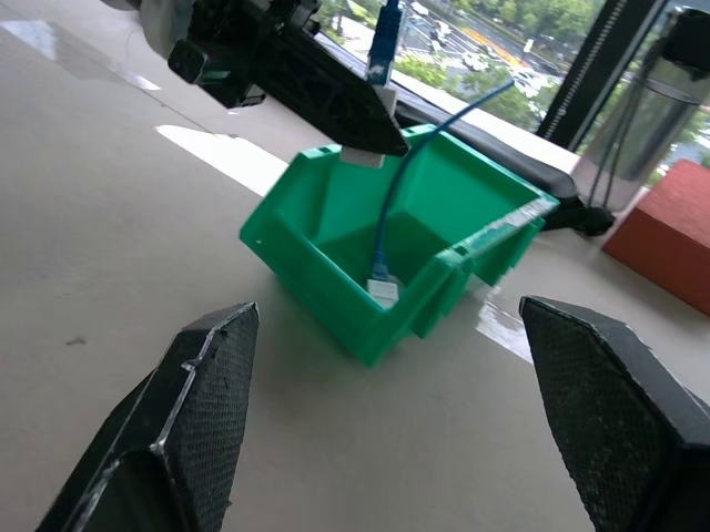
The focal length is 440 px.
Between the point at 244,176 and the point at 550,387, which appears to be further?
the point at 244,176

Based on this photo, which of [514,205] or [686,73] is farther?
[686,73]

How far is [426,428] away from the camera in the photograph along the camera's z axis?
0.788 ft

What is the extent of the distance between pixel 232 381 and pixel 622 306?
0.391 meters

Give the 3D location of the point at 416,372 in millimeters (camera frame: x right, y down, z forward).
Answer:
(42, 66, 268)

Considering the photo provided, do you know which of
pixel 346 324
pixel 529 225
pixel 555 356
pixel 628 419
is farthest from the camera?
pixel 529 225

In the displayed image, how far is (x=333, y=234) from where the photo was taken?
32.9 cm

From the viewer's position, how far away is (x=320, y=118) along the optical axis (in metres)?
0.204

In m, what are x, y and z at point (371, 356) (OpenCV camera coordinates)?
(0.012, 0.050, 0.242)

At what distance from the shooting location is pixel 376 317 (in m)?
0.239

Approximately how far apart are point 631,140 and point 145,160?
48.2cm

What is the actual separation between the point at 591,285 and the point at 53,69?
1.901 feet

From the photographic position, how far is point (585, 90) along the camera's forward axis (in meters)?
0.775

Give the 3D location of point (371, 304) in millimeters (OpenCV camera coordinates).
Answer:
(12, 21, 240)

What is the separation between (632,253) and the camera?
0.436 meters

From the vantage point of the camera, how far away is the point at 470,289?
13.46 inches

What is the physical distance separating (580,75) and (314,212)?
27.88 inches

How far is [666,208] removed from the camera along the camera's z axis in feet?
1.399

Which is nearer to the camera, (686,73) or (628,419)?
(628,419)

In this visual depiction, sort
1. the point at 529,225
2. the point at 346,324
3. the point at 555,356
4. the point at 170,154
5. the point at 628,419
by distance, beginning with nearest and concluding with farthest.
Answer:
the point at 628,419
the point at 555,356
the point at 346,324
the point at 529,225
the point at 170,154

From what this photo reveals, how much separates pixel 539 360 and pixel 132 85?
0.508 metres

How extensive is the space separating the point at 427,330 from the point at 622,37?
0.746 metres

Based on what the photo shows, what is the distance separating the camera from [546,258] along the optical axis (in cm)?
41.1
